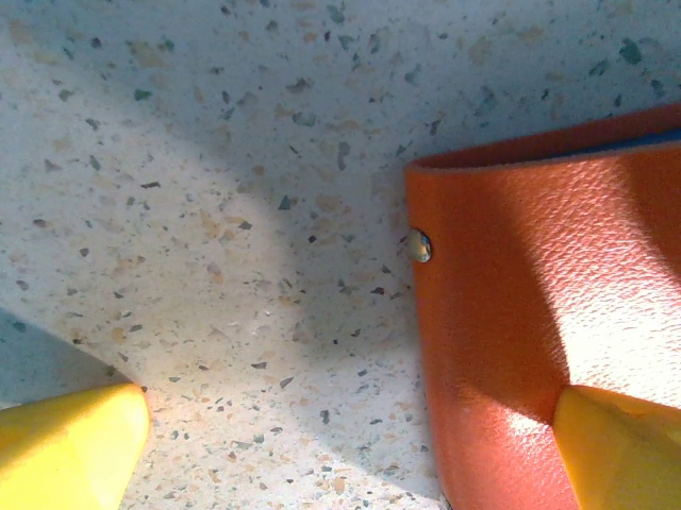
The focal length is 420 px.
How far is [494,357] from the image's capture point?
0.267 ft

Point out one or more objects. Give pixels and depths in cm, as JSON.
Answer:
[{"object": "orange wallet", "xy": [532, 320], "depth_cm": 7.8}, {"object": "small metal stud", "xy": [420, 248], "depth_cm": 7.3}]

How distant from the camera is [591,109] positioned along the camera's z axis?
0.252 feet

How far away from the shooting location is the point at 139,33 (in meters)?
0.06

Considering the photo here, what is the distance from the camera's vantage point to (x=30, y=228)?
0.07 metres

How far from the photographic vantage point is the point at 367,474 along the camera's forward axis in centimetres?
11.0

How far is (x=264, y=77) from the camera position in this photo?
69mm

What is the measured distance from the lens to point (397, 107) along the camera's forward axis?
73 mm

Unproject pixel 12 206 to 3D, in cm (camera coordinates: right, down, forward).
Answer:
(-5.8, -0.8, 7.2)

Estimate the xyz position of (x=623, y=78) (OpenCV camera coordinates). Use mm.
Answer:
(52, -32, 75)

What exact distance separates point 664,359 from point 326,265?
7.4 cm

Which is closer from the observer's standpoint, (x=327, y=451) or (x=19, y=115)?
(x=19, y=115)

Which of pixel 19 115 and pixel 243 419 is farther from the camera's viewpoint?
pixel 243 419

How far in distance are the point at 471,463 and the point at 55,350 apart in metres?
0.10

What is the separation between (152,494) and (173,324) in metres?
0.05

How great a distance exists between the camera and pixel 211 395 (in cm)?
9.4

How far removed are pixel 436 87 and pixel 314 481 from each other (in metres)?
0.10
